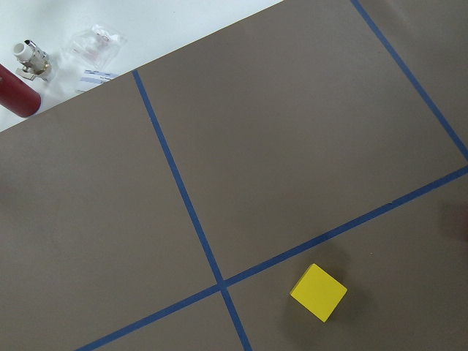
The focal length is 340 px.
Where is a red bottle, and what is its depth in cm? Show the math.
Location: (18, 98)
Opposite edges: (4, 105), (22, 82)
Size in the image = √((22 - 4)² + (105 - 82)²) = 29 px
Physical size ≈ 6.0 cm
Distance = focal length · physical size / size in the image = 340 · 6.0 / 29 = 70.3 cm
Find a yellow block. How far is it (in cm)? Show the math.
Location: (319, 292)
Opposite edges: (306, 307), (330, 276)
Size in the image = √((330 - 306)² + (307 - 276)²) = 39 px
Physical size ≈ 4.9 cm
Distance = focal length · physical size / size in the image = 340 · 4.9 / 39 = 42.7 cm
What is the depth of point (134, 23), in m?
0.76
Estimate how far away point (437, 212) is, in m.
0.48
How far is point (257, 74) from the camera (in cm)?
57.2
